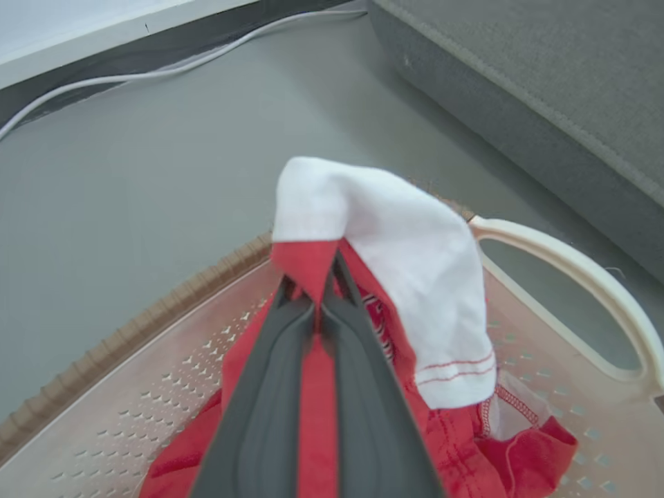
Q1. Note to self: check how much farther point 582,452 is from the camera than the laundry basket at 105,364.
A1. 6.8 centimetres.

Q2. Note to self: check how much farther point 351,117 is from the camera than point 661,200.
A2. 15.5 centimetres.

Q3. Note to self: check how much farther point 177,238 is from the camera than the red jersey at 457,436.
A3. 9.2 centimetres.

